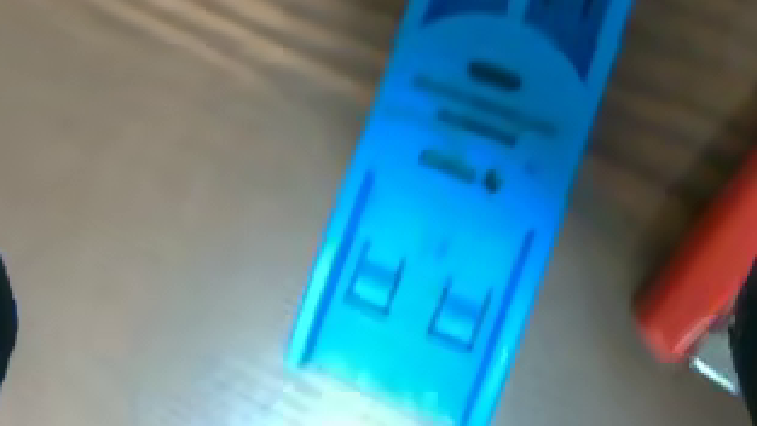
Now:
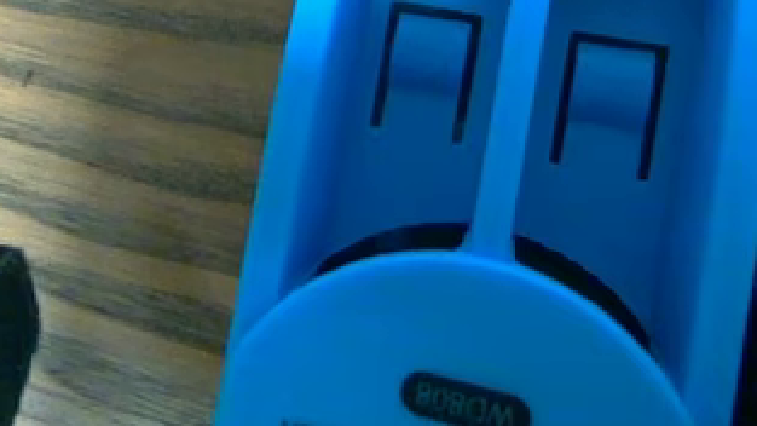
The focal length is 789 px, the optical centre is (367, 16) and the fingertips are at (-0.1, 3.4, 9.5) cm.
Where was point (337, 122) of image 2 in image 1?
out of view
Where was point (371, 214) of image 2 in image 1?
[459, 8]
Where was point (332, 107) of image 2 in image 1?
out of view
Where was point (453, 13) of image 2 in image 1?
out of view
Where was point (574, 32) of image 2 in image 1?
out of view
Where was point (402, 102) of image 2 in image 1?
out of view
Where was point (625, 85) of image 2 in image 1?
out of view
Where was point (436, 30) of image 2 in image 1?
out of view
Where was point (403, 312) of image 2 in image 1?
[469, 36]
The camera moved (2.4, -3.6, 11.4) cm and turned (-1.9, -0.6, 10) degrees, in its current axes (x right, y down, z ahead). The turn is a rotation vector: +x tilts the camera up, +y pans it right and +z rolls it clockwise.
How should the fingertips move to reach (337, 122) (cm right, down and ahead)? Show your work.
Match in image 1: out of view, so can't triangulate
Estimated depth ~ 9.3 cm
Right of the camera = (x - centre x) * depth / focal length = (337 - 367) * 9.3 / 789 = -0.4 cm
Down from the camera = (y - centre y) * depth / focal length = (122 - 16) * 9.3 / 789 = 1.2 cm
Offset = (right, down, depth) - fingertips = (-0.4, 1.2, 9.3) - (-0.1, 3.4, 9.5) = (-0.3, -2.2, -0.2) cm
Would the fingertips close on that exact spot? no
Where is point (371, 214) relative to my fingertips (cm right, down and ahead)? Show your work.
Match in image 1: (459, 8)
Lens distortion: small
With the camera's turn undone = (459, 8) rotated by (1.9, 0.6, -10) degrees = (462, -35)
Shift in y = -35 - 214 = -249 px
Pixels from centre = -35 - 16 = -51 px
Depth = (focal length * move down - pixels from centre * move ahead) / shift = (789 * (-3.6) - (-51) * 11.4) / (-249) = (-2840.4 - (-581.4)) / (-249) = -2259 / (-249) = 9.1 cm
Right of the camera = (x - centre x) * depth / focal length = (371 - 367) * 9.1 / 789 = 0.0 cm
Down from the camera = (y - centre y) * depth / focal length = (214 - 16) * 9.1 / 789 = 2.3 cm
Offset = (right, down, depth) - fingertips = (0.0, 2.3, 9.1) - (-0.1, 3.4, 9.5) = (0.1, -1.1, -0.4) cm
Would the fingertips close on that exact spot? maybe
